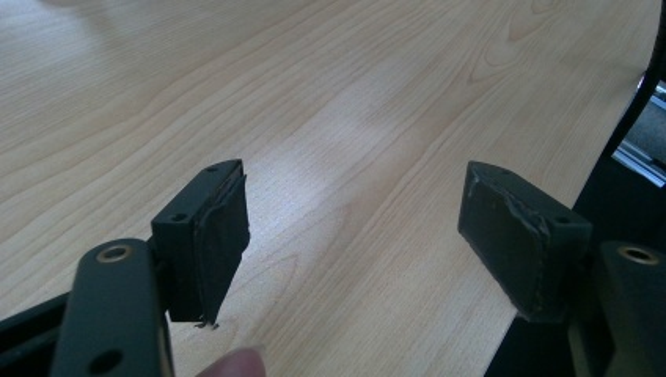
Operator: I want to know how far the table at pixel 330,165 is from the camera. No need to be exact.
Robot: 8 inches
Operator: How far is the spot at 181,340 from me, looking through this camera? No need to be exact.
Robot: 6 inches
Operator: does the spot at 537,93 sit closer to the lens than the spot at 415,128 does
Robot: No
